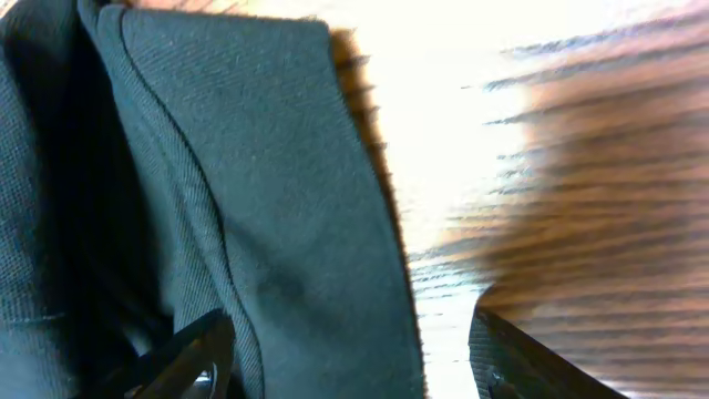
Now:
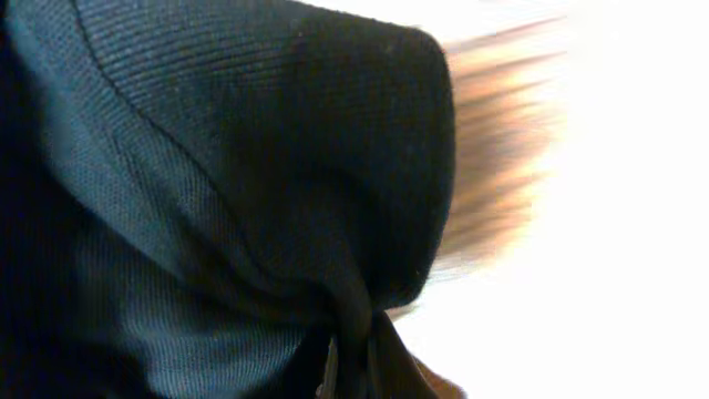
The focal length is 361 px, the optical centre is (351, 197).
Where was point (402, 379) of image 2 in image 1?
on the gripper
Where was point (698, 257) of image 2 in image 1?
out of view
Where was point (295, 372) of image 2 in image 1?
on the gripper
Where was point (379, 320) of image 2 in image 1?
on the gripper
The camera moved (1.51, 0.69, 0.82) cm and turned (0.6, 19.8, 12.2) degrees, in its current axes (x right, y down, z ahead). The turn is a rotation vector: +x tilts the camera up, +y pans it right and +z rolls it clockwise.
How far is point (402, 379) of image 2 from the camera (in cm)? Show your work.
Same point in image 1: it moves with the camera, so can't triangulate
Depth by eye ≈ 5.9 cm
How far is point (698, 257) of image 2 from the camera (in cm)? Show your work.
Same point in image 1: out of view, so can't triangulate
Depth by eye ≈ 9.2 cm
